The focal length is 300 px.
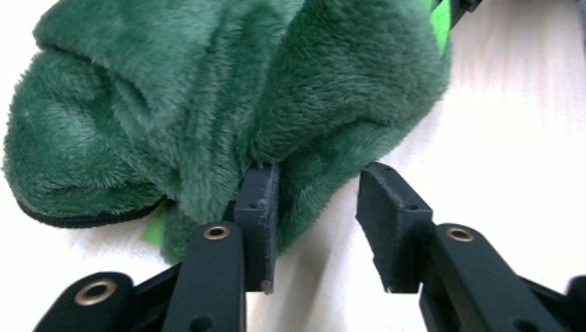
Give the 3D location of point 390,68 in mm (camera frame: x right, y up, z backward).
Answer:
(25, 25, -78)

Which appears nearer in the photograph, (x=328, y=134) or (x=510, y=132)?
(x=328, y=134)

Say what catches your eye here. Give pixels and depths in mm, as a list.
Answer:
- plush (228, 104): 93 mm

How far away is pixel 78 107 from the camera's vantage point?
0.11 metres

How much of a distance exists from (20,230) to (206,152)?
0.09 metres

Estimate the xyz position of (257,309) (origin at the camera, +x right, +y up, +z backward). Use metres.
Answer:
(-0.014, -0.057, -0.119)

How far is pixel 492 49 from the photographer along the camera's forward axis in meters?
0.19

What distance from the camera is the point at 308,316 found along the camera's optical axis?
119 millimetres

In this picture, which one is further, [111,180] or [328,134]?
[111,180]

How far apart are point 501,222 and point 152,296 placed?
5.94 inches

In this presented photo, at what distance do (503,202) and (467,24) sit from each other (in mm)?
128

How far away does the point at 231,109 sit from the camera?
3.60 inches

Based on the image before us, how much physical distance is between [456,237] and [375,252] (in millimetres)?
24

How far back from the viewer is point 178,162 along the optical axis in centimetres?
10.8

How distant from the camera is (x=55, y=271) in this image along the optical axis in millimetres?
120

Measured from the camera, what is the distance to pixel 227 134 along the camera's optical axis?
9.2 centimetres

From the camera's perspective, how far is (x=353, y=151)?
91mm

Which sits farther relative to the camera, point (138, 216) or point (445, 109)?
point (445, 109)
